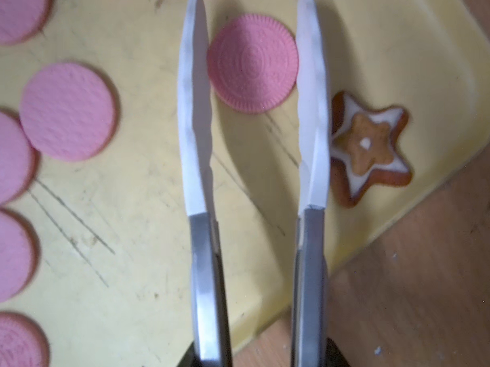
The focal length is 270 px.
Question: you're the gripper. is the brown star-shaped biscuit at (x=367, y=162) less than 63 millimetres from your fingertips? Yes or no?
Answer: no

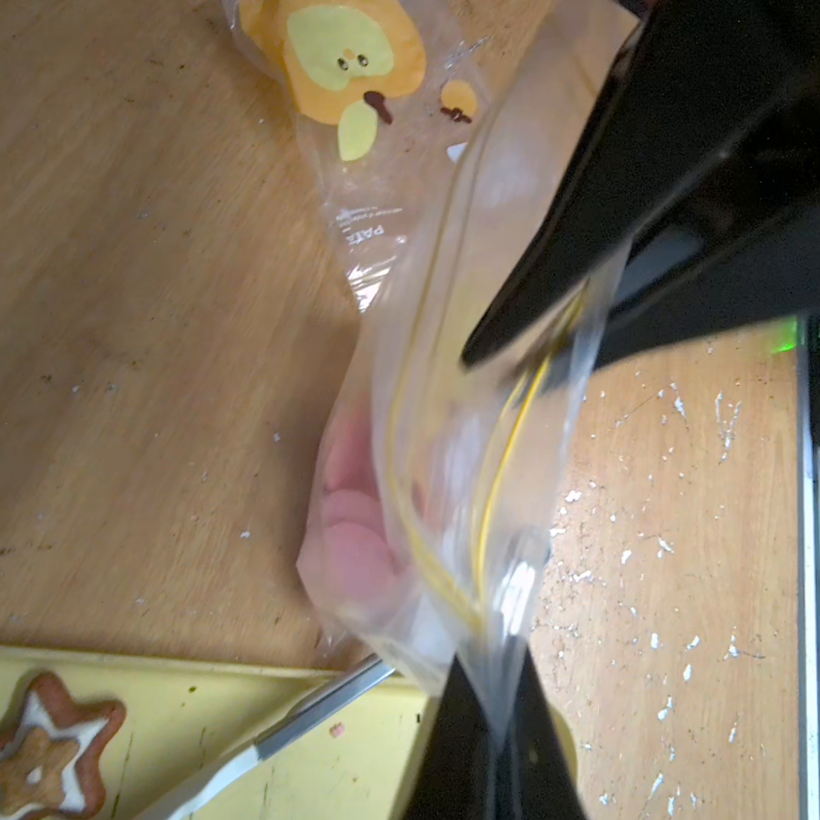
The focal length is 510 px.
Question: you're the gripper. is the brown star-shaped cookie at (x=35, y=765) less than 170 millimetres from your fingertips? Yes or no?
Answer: no

